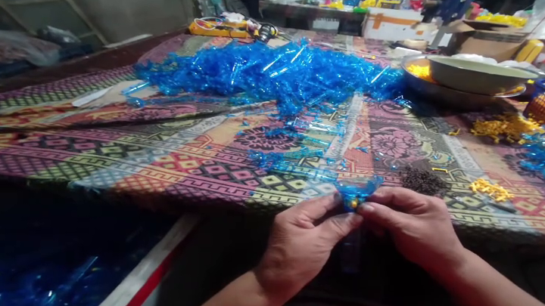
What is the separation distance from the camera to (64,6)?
1.931 m

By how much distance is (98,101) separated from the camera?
23.89 inches

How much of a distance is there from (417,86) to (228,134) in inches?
21.50

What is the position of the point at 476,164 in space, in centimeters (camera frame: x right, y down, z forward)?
(40.5, 3.3, 41.1)

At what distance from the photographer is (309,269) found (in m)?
0.218

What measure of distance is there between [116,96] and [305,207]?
0.597 metres

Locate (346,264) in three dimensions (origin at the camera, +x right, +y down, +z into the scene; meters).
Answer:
(0.079, 0.153, 0.253)

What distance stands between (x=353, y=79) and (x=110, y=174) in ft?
2.048

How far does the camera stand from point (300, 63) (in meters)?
0.653

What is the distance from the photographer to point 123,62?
80.1 centimetres

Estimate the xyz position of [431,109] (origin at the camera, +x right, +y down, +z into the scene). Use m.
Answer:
(0.441, -0.160, 0.583)

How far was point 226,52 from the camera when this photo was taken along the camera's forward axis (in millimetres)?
691

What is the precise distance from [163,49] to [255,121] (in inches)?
26.03

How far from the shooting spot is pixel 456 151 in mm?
444

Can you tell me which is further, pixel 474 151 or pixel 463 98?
pixel 463 98

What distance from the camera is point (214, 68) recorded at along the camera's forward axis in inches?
26.53

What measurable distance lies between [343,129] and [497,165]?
0.326 m

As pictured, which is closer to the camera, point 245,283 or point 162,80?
point 245,283

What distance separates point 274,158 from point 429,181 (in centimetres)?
27.4

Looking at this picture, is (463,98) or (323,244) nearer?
(323,244)

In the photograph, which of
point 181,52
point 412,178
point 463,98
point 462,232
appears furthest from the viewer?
point 181,52

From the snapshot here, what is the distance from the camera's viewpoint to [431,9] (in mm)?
868

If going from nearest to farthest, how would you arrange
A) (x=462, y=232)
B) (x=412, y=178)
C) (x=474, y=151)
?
(x=462, y=232) < (x=412, y=178) < (x=474, y=151)
